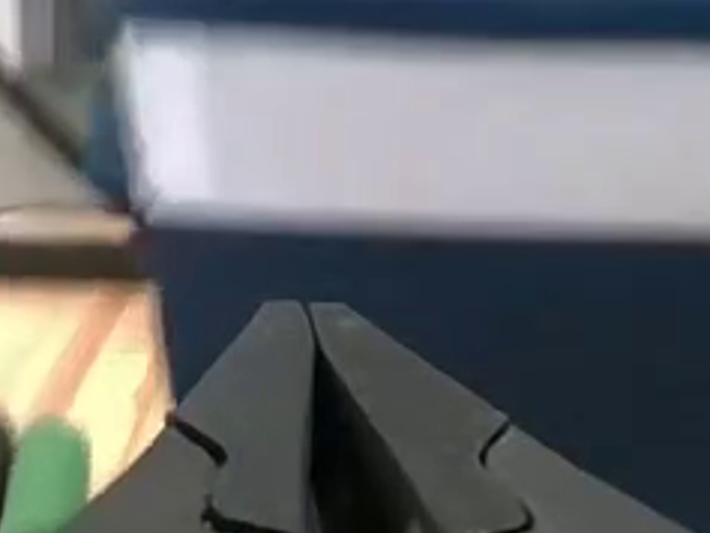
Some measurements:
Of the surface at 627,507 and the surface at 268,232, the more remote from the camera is the surface at 268,232.
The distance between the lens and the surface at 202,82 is 5.7 in.
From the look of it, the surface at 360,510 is 3.3 in from the camera.
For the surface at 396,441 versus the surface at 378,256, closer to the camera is the surface at 396,441.
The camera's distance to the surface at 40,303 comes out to 27.8 in.
